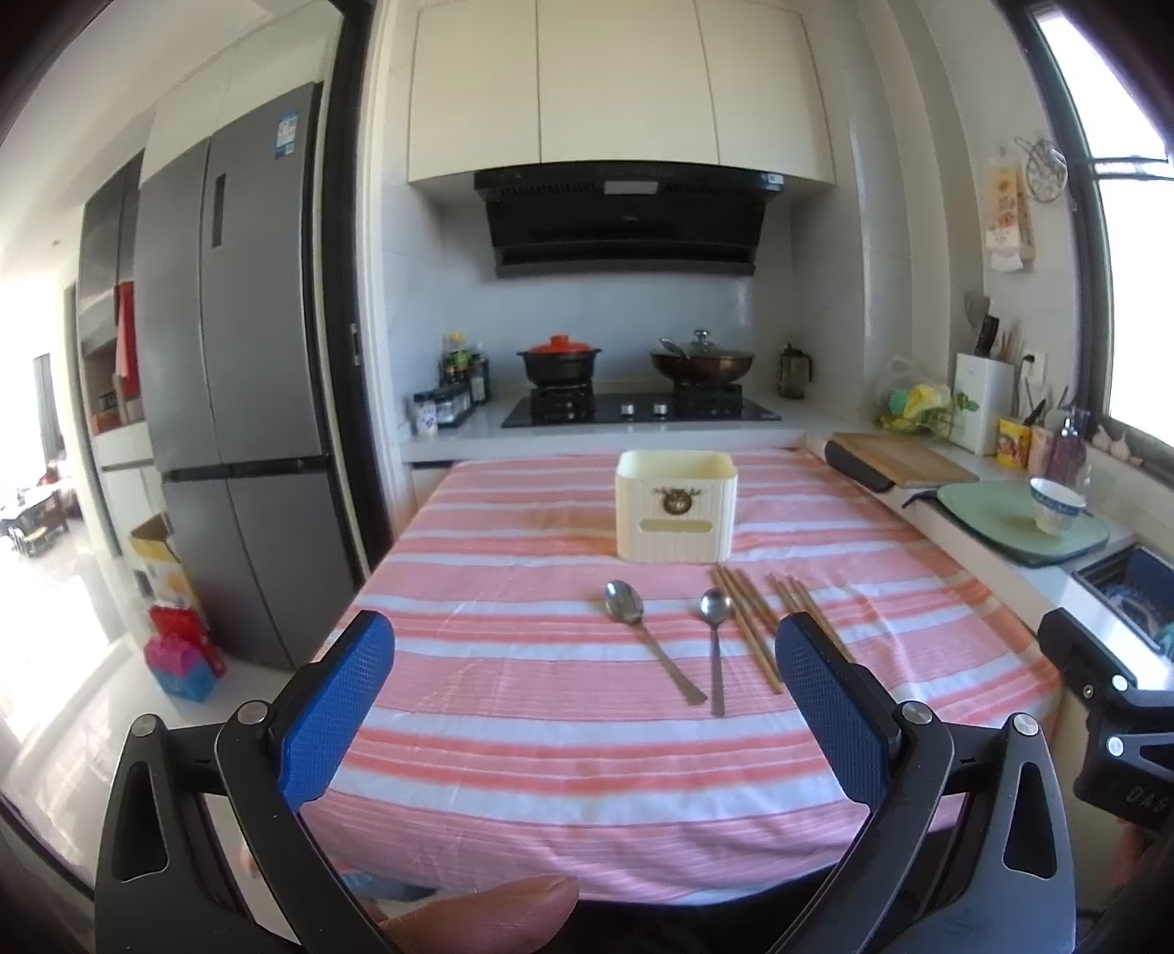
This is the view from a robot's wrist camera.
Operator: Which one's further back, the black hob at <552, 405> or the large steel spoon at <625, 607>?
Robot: black hob
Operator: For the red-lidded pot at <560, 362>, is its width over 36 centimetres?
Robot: no
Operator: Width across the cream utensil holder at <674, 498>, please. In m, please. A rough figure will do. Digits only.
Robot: 0.16
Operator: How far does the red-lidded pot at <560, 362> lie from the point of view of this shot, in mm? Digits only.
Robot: 1246
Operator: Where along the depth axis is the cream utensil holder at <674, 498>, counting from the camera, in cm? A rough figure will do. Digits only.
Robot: 58
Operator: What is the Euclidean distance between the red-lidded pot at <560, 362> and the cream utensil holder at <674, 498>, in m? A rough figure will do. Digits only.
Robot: 0.78
